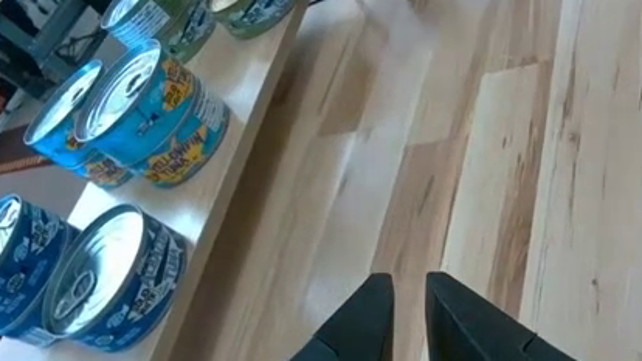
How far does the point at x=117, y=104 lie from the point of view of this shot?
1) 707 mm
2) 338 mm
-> 2)
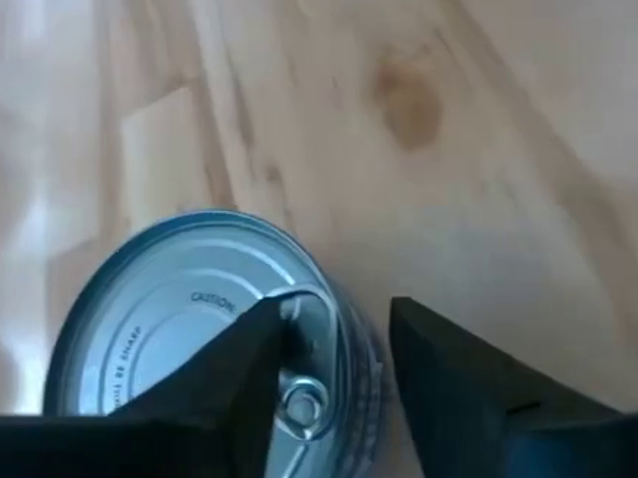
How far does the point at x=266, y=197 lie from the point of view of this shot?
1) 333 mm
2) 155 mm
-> 2)
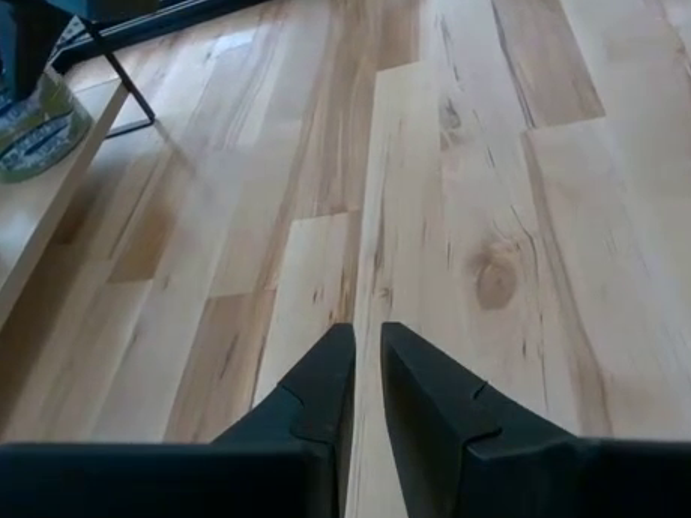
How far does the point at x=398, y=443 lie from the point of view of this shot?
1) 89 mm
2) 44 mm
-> 1)
